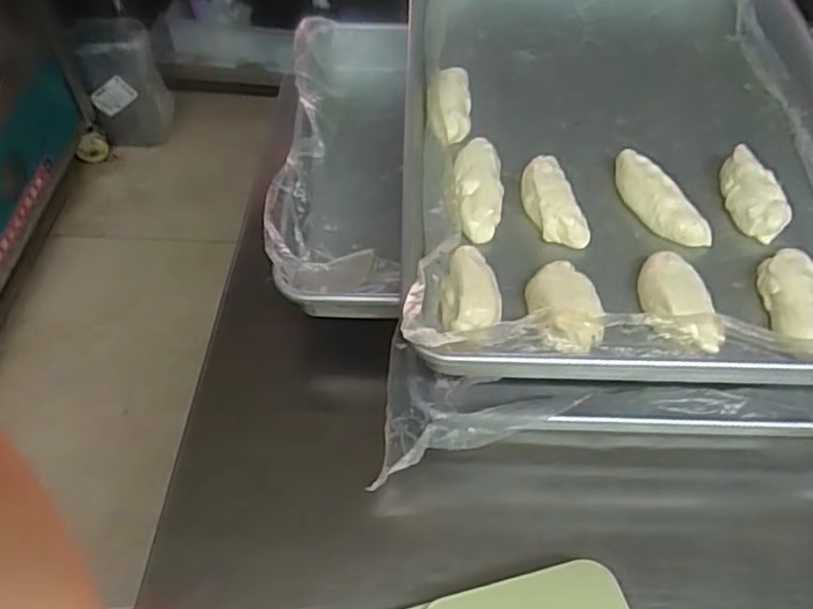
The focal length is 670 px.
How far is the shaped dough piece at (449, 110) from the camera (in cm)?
63.4
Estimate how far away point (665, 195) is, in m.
0.562
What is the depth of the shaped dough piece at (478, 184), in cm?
57.4
